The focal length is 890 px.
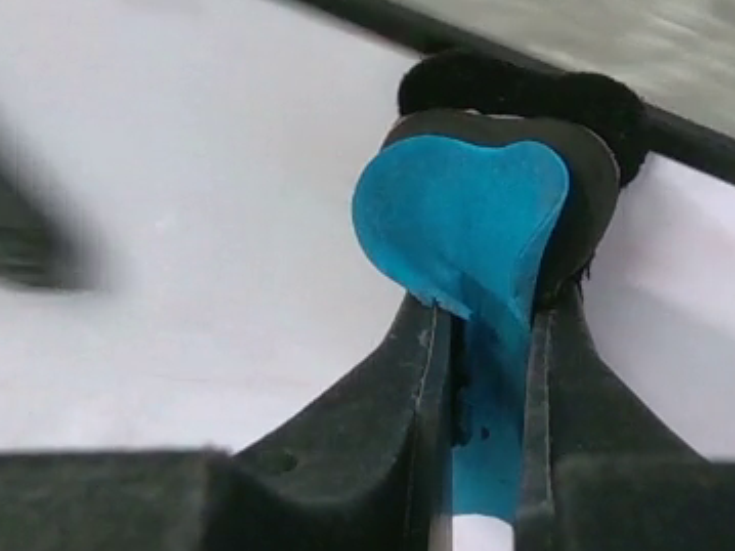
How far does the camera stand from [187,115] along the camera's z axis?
0.504 feet

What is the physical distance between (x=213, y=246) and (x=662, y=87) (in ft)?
0.71

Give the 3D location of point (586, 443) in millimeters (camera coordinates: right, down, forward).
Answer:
(20, 15, 80)

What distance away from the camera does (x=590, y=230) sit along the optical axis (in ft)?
0.39

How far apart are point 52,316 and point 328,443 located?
0.395ft

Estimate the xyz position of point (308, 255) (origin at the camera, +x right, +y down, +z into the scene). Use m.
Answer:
(-0.010, -0.004, 0.165)

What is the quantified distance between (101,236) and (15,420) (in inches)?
2.51

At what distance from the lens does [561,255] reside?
119 millimetres

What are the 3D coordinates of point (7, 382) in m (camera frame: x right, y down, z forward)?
(-0.074, 0.022, 0.207)

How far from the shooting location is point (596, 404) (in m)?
0.09

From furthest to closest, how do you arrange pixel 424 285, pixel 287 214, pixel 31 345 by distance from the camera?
pixel 31 345, pixel 287 214, pixel 424 285

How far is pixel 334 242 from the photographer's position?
0.16 meters

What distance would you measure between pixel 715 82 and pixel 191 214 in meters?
0.23

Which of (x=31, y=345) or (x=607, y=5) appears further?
(x=607, y=5)

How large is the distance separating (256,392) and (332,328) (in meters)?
0.02

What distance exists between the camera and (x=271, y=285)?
17.0 centimetres

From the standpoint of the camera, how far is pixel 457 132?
122mm

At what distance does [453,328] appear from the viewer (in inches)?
4.69

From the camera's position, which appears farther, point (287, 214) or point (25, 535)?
point (287, 214)

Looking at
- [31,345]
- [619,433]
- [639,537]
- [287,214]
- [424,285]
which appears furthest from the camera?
[31,345]

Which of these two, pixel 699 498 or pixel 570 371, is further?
pixel 570 371

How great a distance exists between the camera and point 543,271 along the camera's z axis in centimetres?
11.9
